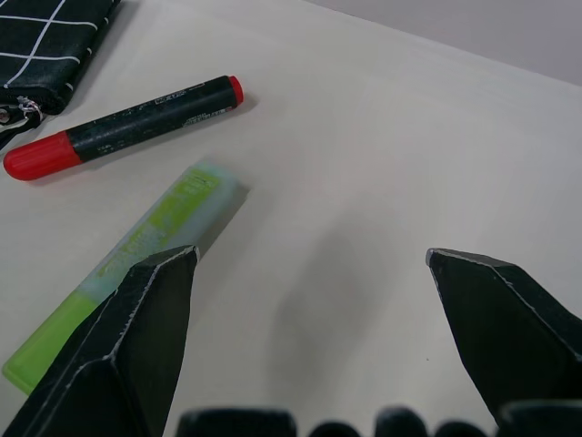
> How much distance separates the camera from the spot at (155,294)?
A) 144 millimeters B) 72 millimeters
B) 72 millimeters
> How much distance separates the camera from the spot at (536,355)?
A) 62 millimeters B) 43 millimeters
A) 62 millimeters
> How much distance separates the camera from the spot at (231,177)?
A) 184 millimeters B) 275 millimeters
A) 184 millimeters
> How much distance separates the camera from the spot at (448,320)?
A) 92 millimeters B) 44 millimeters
A) 92 millimeters
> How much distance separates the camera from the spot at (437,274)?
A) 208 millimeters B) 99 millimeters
B) 99 millimeters
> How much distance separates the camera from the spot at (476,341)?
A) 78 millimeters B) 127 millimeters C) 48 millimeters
A) 78 millimeters
